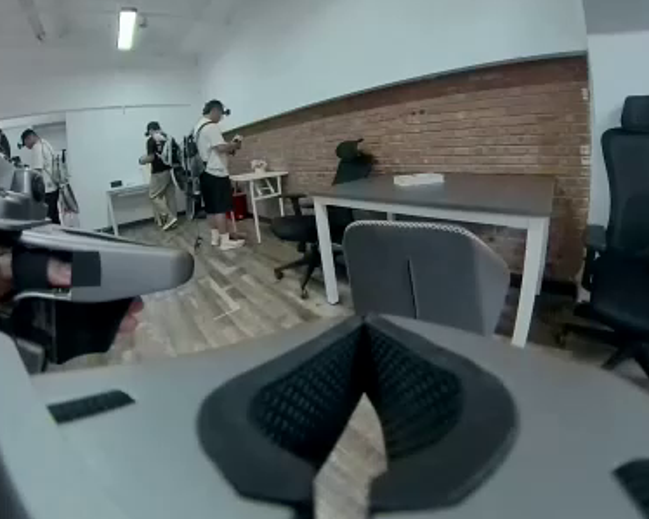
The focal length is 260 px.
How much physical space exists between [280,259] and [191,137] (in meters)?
1.546

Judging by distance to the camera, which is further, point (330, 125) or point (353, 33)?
point (330, 125)

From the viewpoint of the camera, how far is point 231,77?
3.035 m

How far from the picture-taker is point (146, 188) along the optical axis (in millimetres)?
3972

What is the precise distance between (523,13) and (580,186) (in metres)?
0.991

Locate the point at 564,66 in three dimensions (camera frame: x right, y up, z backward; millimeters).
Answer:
(1230, 915, -742)

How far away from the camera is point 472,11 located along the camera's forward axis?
85.0 cm

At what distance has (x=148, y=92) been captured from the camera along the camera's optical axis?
11.614 feet

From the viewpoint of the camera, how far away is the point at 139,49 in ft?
10.187

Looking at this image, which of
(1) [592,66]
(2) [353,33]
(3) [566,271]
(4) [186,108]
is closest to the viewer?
(1) [592,66]

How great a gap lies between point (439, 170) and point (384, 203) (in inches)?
30.89

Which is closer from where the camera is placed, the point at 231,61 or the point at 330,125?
the point at 330,125

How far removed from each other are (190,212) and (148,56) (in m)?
3.428

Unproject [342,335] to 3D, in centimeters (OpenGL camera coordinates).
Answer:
(0.7, -3.0, -10.6)

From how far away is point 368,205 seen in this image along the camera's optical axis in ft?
3.779

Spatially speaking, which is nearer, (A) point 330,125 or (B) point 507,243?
(B) point 507,243

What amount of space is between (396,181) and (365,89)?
836 mm

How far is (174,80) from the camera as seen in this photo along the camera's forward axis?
3711mm

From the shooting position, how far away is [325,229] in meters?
1.518

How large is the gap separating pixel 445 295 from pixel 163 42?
527.3 centimetres

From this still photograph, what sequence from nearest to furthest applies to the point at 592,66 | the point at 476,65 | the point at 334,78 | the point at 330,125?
the point at 592,66, the point at 476,65, the point at 334,78, the point at 330,125

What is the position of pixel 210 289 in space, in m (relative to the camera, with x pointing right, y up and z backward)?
(-0.888, -0.253, -2.063)

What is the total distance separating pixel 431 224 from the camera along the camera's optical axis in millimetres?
481
